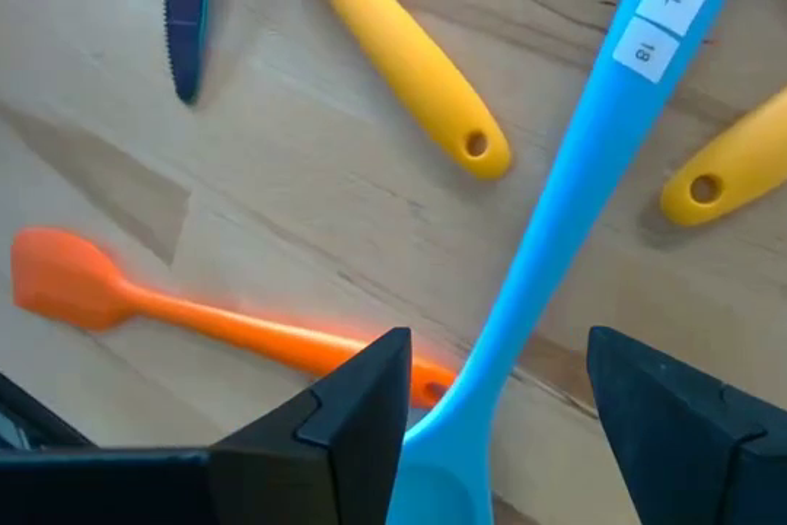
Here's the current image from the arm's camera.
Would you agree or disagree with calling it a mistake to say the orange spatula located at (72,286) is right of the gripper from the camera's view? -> agree
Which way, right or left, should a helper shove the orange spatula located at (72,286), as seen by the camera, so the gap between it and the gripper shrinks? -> right
